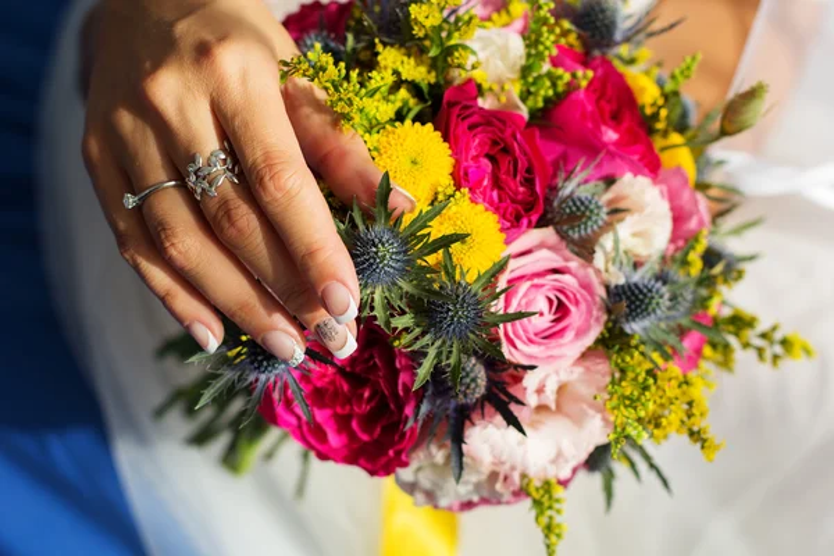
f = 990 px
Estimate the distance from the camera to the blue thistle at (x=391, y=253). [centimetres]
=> Roughly 28.4 cm.
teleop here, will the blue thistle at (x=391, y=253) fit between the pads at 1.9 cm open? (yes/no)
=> No.
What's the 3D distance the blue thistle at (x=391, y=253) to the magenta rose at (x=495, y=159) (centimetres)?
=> Roughly 4.8 cm.
